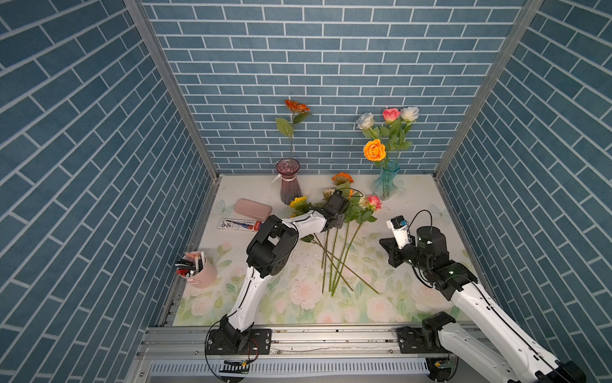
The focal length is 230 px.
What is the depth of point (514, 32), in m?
0.762
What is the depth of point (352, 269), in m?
0.909
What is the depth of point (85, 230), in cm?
56.6
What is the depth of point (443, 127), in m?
1.060
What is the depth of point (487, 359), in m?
0.521
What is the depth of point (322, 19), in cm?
74.6
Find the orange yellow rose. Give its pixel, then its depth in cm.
(374, 150), 82.7 cm
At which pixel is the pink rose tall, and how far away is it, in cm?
(394, 133), 97.0 cm
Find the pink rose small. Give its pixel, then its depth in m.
(373, 203), 1.066 m
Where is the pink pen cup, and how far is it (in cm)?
(200, 271), 78.9 cm
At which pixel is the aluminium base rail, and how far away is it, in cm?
(299, 355), 73.3 cm
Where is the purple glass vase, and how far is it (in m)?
(288, 167), 1.011 m
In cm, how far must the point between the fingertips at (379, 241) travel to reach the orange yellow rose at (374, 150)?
31.5
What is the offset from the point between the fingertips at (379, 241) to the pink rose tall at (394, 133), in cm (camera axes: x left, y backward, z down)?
-10.5, -17.4, -40.9
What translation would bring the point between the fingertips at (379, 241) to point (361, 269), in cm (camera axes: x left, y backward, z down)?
3.8, -11.9, 13.4
